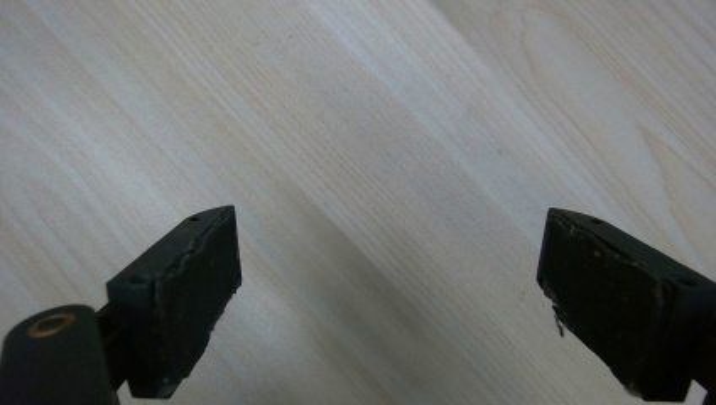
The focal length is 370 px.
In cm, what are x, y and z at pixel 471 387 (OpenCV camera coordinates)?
(4.4, 7.1, 14.0)

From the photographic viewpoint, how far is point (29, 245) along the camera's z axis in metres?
0.134

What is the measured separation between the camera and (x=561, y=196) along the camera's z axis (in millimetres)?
150

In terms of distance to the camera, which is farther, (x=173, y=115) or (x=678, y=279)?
(x=173, y=115)

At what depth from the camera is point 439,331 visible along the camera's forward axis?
0.141 meters

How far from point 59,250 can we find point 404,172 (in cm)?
13.2

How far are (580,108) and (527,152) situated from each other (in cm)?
3.1

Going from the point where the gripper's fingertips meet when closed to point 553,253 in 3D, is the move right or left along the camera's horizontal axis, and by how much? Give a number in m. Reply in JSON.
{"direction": "right", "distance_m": 0.038}

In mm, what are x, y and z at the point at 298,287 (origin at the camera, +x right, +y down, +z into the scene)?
(-22, 32, 139)

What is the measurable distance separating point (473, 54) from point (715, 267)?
13.4 cm

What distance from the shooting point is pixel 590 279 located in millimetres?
76

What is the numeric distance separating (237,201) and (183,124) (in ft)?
0.121

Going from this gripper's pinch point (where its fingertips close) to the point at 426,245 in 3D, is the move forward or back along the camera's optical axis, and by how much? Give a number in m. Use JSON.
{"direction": "forward", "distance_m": 0.032}

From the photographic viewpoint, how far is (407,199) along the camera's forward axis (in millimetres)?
145

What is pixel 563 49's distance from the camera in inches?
6.12

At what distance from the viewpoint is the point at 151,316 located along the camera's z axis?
61mm

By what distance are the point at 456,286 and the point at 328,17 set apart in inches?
4.71

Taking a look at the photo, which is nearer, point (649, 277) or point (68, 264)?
point (649, 277)

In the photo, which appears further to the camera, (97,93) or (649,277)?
(97,93)

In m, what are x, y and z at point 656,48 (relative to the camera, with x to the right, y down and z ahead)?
(0.130, -0.067, 0.159)

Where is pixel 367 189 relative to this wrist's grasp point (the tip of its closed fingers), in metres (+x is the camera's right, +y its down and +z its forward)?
(-0.005, -0.011, 0.032)

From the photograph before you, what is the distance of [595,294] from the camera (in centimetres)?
7.5

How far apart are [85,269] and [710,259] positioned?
248 mm

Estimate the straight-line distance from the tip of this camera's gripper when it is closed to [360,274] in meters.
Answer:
0.037

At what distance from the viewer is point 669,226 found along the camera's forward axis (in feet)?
0.500
